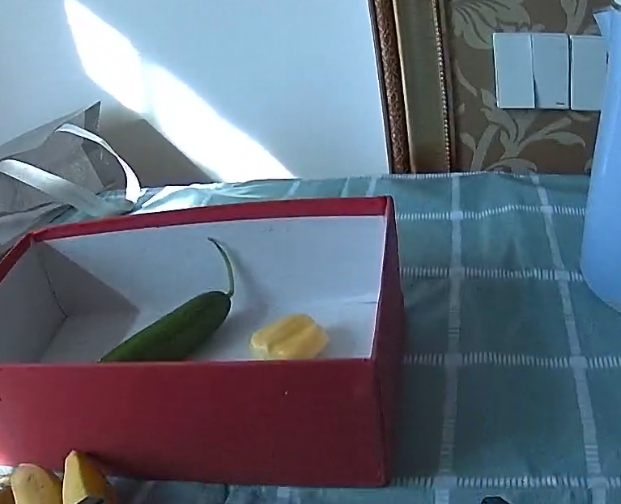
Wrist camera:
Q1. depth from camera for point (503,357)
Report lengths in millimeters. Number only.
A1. 396

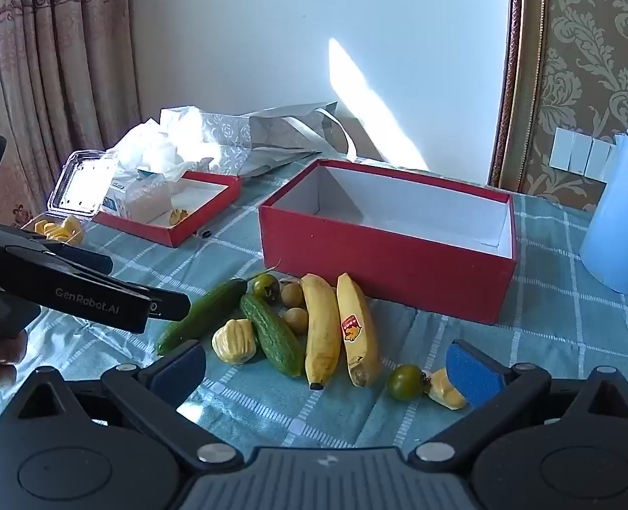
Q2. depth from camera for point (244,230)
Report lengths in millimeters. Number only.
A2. 586

